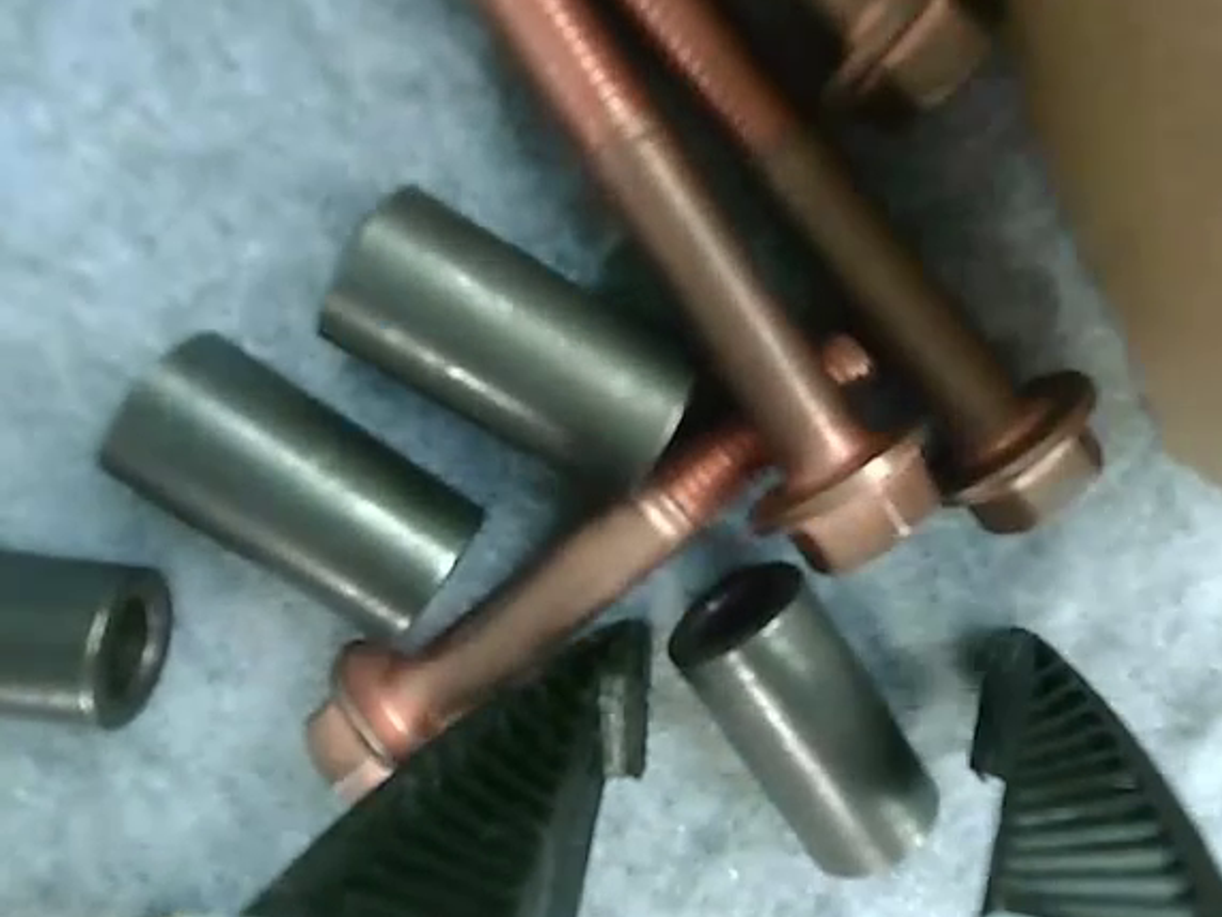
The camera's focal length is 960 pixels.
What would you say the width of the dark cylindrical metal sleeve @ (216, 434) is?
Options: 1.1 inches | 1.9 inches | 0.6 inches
0.6 inches
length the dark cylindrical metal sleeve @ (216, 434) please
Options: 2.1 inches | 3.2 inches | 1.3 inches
1.3 inches
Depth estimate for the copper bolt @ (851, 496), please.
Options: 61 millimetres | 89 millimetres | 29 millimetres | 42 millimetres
89 millimetres
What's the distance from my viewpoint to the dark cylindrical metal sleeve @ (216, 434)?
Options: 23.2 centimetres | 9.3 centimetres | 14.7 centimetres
9.3 centimetres
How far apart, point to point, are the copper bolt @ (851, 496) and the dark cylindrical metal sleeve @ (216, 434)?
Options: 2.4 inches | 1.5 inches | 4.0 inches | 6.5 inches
2.4 inches
